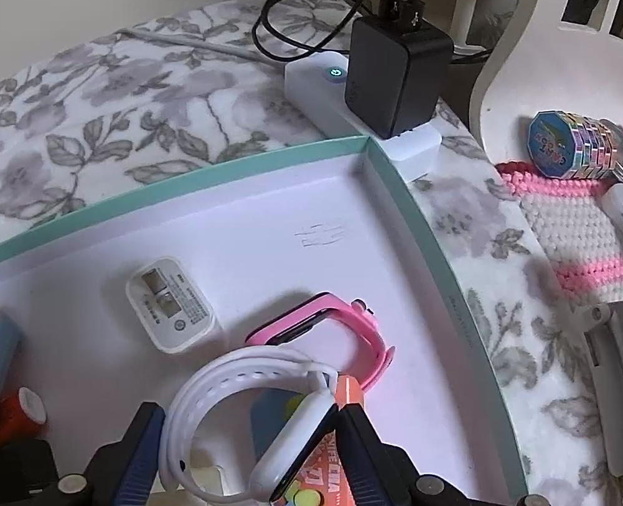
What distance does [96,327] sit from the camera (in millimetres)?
179

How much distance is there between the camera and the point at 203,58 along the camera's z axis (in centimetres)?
30.5

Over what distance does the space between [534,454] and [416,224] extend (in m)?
0.14

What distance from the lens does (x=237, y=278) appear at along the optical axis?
19.8 centimetres

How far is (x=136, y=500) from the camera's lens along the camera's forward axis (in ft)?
0.24

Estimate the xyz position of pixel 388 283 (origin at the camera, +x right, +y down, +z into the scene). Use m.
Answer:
(0.041, 0.016, 0.203)

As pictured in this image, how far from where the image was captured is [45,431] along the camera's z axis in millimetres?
148

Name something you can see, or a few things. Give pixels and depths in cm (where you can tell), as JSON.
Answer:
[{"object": "pink smartwatch", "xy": [333, 332], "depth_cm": 18.7}, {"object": "white power strip", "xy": [321, 90], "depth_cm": 24.3}, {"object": "matte black charger", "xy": [396, 71], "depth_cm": 17.6}, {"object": "white smartwatch", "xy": [240, 432]}]

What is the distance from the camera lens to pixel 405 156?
8.55 inches

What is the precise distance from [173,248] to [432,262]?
5.48 inches

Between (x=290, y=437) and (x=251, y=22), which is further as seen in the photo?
(x=251, y=22)

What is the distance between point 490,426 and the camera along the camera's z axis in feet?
0.51

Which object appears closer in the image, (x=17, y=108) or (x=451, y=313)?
(x=451, y=313)

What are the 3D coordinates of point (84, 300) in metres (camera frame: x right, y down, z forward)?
(-0.126, 0.024, 0.186)

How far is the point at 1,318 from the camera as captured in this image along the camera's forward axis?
154mm

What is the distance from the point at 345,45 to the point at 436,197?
189mm

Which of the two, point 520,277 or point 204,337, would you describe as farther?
point 520,277

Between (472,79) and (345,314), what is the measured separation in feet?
0.99
